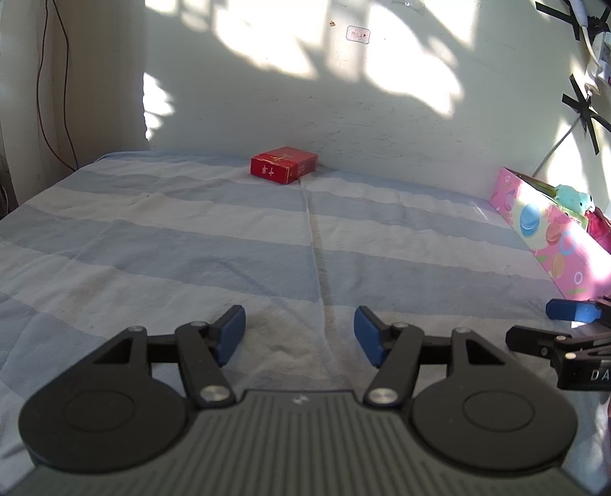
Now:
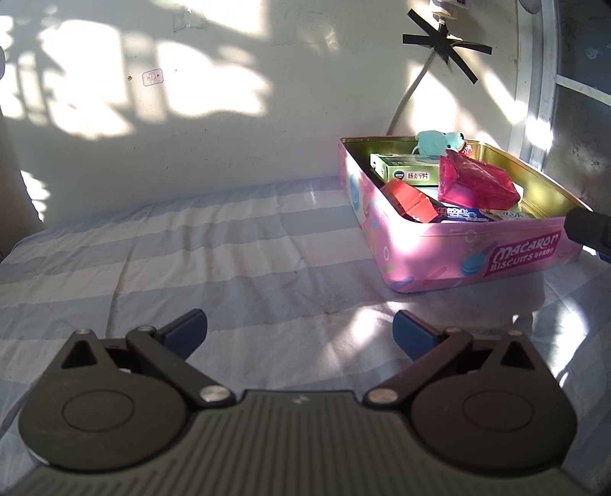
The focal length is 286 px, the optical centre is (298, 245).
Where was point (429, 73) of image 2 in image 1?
[571, 134]
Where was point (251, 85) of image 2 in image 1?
[448, 86]
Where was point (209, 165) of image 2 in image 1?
[382, 146]
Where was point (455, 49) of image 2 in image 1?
[592, 120]
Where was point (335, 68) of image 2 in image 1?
[513, 102]
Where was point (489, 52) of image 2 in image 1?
[610, 130]
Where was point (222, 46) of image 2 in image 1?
[432, 37]
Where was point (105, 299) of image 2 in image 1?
[294, 250]
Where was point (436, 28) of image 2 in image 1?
[585, 97]
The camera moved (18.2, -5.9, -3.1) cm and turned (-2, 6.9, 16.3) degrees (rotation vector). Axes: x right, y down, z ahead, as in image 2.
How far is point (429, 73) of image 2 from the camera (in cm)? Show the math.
Same point in image 1: (571, 134)
Lens distortion: too large to triangulate
Estimated depth ≈ 42.0 cm
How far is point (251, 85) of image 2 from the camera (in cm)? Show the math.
Same point in image 1: (448, 86)
Lens distortion: too large to triangulate
Estimated depth ≈ 39.0 cm
